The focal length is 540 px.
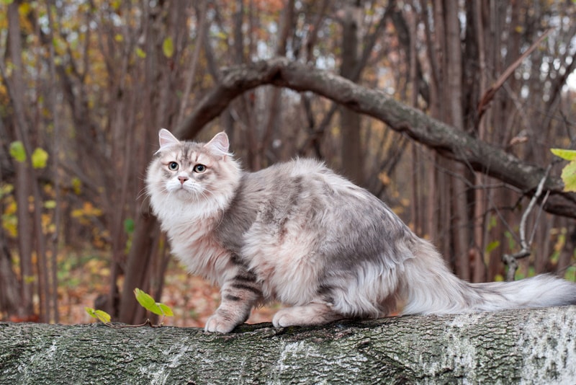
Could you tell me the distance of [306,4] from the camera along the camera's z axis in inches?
314

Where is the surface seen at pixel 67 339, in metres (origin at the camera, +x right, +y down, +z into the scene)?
(-0.95, 0.63, 2.31)

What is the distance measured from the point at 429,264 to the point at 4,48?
559cm

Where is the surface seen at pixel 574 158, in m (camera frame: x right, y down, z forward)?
(1.01, -0.12, 1.89)

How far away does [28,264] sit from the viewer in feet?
16.4

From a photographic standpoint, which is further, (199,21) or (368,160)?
(368,160)

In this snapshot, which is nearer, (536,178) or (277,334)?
(277,334)

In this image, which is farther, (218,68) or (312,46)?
(218,68)

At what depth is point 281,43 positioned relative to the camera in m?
5.76

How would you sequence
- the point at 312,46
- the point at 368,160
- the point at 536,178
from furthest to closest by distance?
the point at 368,160, the point at 312,46, the point at 536,178

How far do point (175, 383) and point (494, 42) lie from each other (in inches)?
164

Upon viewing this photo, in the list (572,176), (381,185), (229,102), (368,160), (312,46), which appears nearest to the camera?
(572,176)

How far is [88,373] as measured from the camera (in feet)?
7.07

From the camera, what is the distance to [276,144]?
8930 millimetres

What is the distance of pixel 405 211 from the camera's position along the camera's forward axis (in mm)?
10344

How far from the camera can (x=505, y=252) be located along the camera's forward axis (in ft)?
18.4

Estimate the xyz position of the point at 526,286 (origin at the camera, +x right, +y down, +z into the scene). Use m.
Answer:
(1.04, 0.41, 2.35)

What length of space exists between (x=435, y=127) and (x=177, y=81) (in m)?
2.64

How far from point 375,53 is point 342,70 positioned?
384cm

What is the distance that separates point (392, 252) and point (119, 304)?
3.74m

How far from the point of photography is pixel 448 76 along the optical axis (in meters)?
4.27

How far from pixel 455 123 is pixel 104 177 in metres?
4.71

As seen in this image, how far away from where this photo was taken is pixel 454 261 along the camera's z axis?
4539mm
